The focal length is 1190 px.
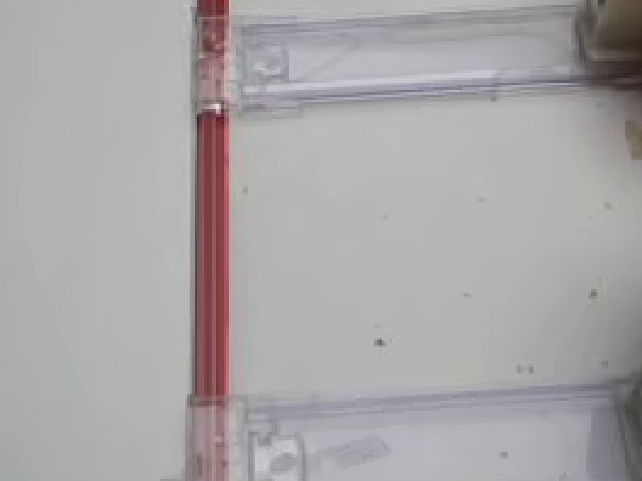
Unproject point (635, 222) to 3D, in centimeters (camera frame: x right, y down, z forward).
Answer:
(9.8, -0.6, 37.1)

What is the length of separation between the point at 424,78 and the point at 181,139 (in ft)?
0.276

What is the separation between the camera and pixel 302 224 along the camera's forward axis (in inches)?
14.76

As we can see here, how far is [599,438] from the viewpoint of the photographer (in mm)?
337

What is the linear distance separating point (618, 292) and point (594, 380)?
0.098 feet

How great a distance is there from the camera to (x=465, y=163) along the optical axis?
383 millimetres

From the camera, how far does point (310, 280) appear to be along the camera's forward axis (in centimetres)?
36.6

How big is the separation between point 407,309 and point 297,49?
0.105m

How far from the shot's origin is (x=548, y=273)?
36.3 cm

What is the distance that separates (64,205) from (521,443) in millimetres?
160

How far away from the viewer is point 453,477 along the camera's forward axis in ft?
1.098

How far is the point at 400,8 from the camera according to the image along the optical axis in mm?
414

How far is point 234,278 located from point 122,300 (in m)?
0.034

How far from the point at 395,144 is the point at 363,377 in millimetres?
81

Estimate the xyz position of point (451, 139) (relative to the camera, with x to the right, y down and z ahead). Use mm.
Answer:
(43, -33, 387)

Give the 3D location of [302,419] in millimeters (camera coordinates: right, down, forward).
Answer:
(-5, 51, 345)

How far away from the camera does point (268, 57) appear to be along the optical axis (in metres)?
0.407

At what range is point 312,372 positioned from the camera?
0.351m
